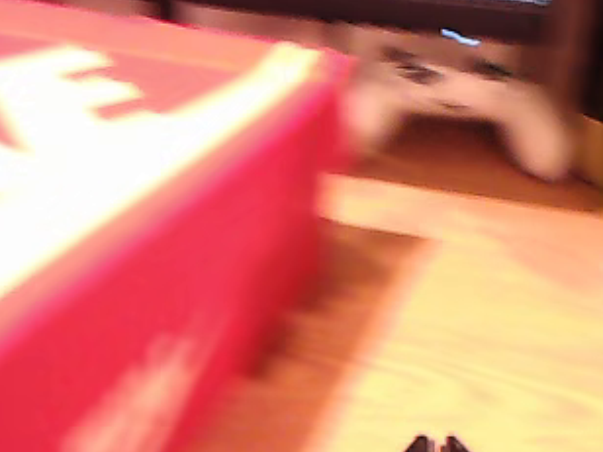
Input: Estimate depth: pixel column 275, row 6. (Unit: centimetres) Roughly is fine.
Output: 48 cm.
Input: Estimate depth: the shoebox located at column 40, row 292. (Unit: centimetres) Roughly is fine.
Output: 23 cm.
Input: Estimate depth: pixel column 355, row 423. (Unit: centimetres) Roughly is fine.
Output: 35 cm.
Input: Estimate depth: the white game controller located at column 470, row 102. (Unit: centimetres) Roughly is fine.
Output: 57 cm.
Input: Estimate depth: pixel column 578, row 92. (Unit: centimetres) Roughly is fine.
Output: 54 cm.
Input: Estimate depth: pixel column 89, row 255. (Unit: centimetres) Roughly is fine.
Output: 25 cm.
